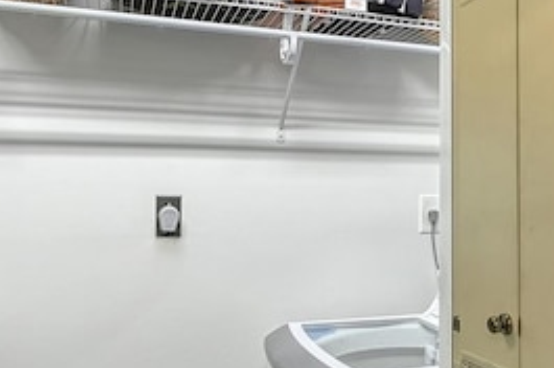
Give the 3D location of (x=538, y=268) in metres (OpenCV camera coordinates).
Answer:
(0.58, 0.19, 1.23)

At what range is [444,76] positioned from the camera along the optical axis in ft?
3.30

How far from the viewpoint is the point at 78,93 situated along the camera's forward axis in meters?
1.71

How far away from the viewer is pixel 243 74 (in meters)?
1.80

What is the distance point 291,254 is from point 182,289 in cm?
34

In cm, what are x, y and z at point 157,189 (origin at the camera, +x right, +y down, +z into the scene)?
(-33, 2, 176)

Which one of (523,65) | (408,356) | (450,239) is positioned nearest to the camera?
(450,239)

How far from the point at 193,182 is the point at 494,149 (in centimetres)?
90

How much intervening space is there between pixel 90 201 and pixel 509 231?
1131 mm

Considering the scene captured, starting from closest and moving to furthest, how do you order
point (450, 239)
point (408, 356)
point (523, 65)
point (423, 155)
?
point (450, 239) → point (523, 65) → point (408, 356) → point (423, 155)

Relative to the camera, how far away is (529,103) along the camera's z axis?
1233 millimetres

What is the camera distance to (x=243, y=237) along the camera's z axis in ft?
5.97

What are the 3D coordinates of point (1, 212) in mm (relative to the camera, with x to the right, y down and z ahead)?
(-718, 76, 1672)

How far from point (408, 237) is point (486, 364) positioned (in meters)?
0.77

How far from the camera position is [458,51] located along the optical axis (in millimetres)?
1087

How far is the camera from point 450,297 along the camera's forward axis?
1010 mm

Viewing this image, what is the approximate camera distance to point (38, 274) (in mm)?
1692

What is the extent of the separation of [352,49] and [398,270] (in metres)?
0.75

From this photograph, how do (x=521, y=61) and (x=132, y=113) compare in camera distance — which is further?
(x=132, y=113)

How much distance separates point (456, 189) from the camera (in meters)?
1.03

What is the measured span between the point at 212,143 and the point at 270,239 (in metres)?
0.34

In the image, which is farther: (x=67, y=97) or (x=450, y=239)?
(x=67, y=97)
